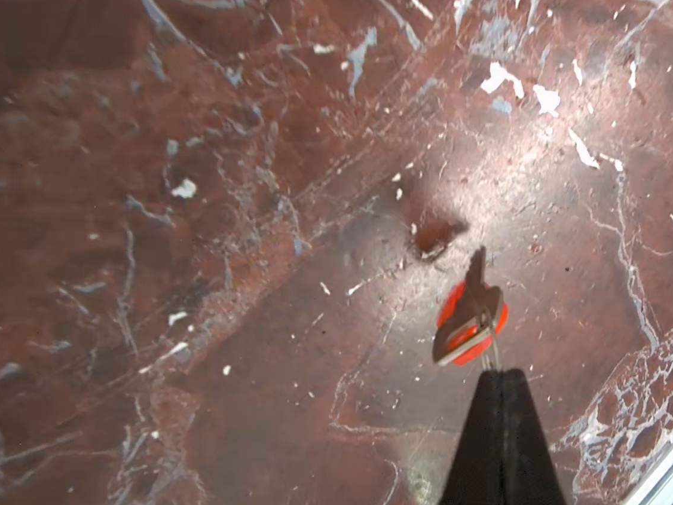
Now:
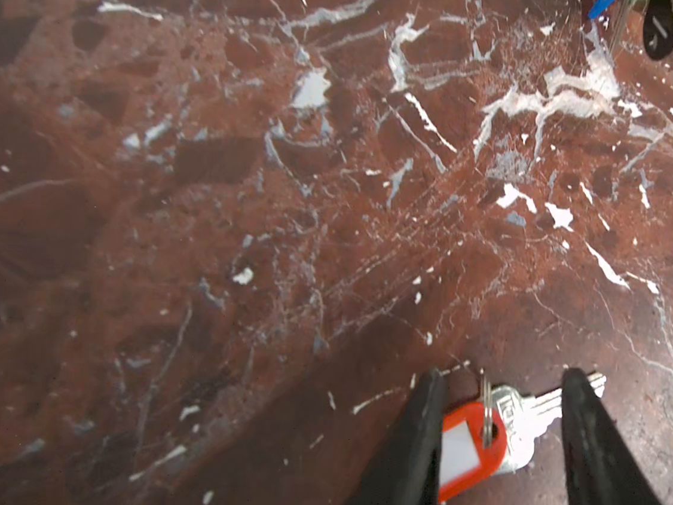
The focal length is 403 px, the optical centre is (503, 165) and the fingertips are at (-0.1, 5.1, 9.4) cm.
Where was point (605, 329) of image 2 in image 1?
[572, 204]
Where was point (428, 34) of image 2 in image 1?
out of view
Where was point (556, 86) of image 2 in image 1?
out of view
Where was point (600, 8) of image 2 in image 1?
out of view
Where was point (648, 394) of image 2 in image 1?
[595, 248]
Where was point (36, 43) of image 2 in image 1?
out of view
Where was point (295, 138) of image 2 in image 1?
out of view
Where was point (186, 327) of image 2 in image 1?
[133, 248]
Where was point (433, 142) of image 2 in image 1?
[401, 3]
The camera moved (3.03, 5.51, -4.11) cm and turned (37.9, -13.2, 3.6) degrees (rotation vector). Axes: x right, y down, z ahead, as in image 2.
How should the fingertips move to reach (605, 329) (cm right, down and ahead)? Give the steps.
Match in image 1: (572, 204)
Lens distortion: small
Corrected for the turn = (572, 204) rotated by (-37.9, 13.2, -3.6) degrees = (741, 558)
Parallax in y = 558 - 329 = 229 px
Pixels from centre = 558 - 165 = 393 px
Depth = (focal length · move down - pixels from centre · move ahead) / parallax = (403 · 5.51 - 393 · (-4.11)) / 229 = (2220.53 - (-1615.23)) / 229 = 3835.76 / 229 = 16.8 cm
Right of the camera ≈ 4.3 cm
Down from the camera ≈ 6.4 cm
From the fingertips = (right, down, depth) - fingertips = (4.3, 6.4, 16.8) - (-0.1, 5.1, 9.4) = (4.4, 1.3, 7.4) cm
Would the fingertips close on that exact spot? no
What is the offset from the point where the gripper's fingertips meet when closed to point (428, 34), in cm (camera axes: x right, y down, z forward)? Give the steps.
Match in image 1: out of view, so can't triangulate
Depth ≈ 20.1 cm
Right of the camera ≈ -3.7 cm
Down from the camera ≈ -6.1 cm
From the fingertips = (right, down, depth) - fingertips = (-3.7, -6.1, 20.1) - (-0.1, 5.1, 9.4) = (-3.6, -11.2, 10.7) cm
Would the fingertips close on that exact spot? no
